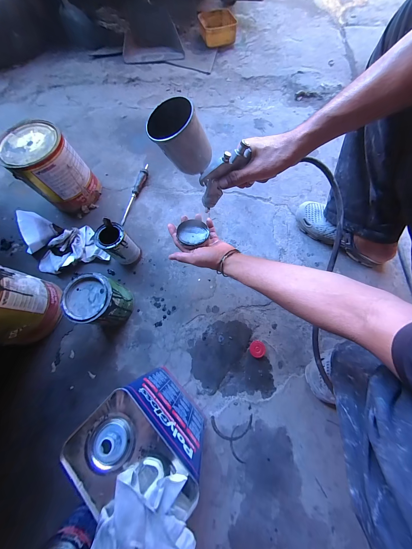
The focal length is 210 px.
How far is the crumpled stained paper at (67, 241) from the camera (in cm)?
61.7
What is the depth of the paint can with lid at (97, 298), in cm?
51.4
